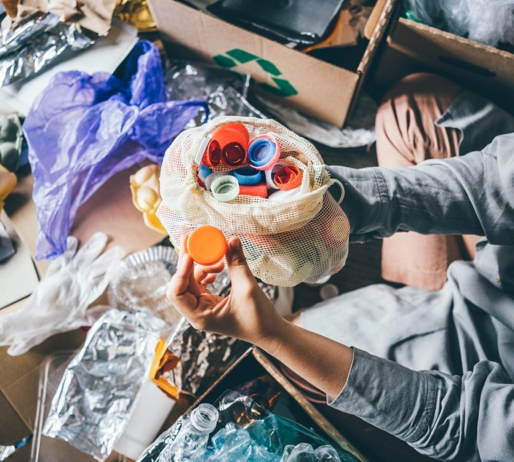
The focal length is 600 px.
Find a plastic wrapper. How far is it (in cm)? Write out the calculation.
Location: (95, 136)
Edges: (37, 256), (160, 59)
Size in pixels = √((160 - 37)² + (256 - 59)²) = 232 px
Real size ≈ 35.3 cm
Distance from the camera = focal length × real size / size in pixels = 600 × 35.3 / 232 = 91.3 cm
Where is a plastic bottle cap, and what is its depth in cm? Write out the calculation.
Location: (206, 245)
Edges: (199, 226), (215, 264)
Size in pixels = √((215 - 199)² + (264 - 226)²) = 41 px
Real size ≈ 4.2 cm
Distance from the camera = focal length × real size / size in pixels = 600 × 4.2 / 41 = 61.5 cm
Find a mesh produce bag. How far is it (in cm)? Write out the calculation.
Location: (260, 220)
Edges: (163, 161), (347, 249)
Size in pixels = √((347 - 163)² + (249 - 161)²) = 204 px
Real size ≈ 23.1 cm
Distance from the camera = focal length × real size / size in pixels = 600 × 23.1 / 204 = 67.9 cm
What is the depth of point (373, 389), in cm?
67.6
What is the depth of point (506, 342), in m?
0.746
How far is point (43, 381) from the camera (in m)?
0.956
